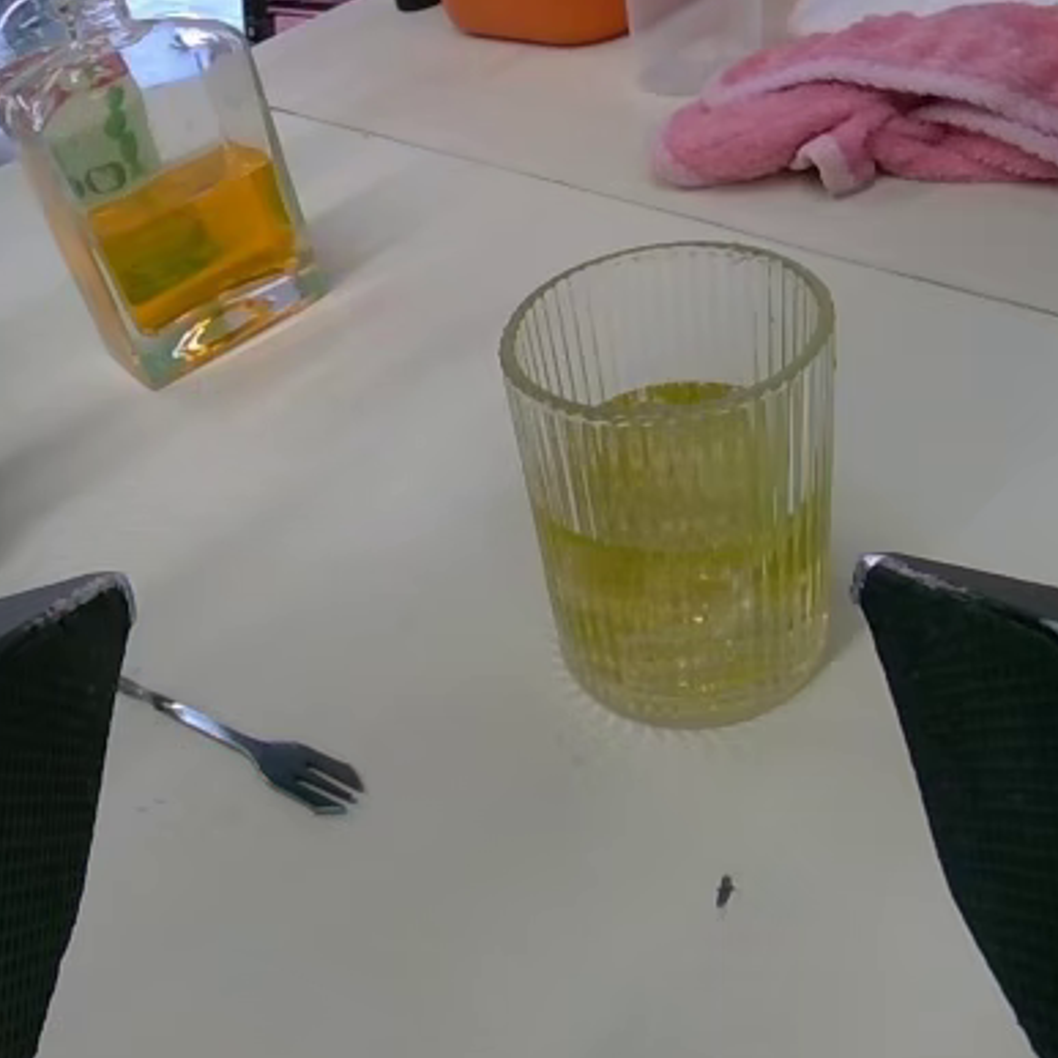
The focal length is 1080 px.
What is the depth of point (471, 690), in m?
0.280
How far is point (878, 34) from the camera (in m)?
0.425
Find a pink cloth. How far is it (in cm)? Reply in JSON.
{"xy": [1004, 91], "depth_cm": 38.8}
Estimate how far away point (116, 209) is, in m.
0.399
